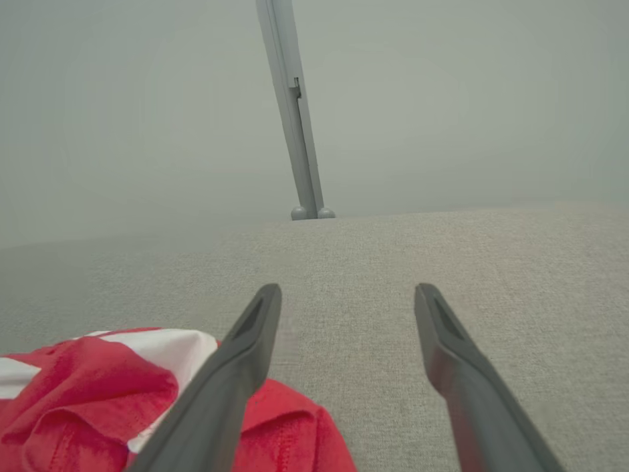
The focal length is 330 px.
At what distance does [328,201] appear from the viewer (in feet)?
2.450

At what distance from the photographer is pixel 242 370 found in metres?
0.075

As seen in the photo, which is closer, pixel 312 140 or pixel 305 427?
pixel 305 427

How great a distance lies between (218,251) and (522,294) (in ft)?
1.024

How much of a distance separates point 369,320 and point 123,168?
2.488 feet

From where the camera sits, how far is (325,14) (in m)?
0.568

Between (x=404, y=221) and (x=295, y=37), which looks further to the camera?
(x=295, y=37)

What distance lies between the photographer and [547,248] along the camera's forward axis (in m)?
0.300

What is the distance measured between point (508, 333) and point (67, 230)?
1063mm

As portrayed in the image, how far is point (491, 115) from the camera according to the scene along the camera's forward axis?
596 millimetres

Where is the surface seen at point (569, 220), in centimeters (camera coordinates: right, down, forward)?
(28.8, -1.9, 35.1)

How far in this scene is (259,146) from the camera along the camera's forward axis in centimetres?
72.1

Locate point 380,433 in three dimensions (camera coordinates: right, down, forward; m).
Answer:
(0.037, 0.112, 0.175)

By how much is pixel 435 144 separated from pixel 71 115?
0.761m

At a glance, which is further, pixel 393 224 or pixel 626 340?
pixel 393 224

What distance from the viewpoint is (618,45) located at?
0.504 meters

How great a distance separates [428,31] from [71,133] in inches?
29.83

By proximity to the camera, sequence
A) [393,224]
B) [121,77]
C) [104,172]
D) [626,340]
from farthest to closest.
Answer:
[104,172]
[121,77]
[393,224]
[626,340]

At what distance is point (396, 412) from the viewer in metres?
0.183

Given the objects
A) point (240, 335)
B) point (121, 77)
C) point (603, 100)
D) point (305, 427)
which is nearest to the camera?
point (240, 335)

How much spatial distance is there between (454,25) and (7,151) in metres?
0.997

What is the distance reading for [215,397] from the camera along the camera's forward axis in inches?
2.59

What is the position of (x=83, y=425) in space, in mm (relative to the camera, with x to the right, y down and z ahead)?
(-105, 86, 148)
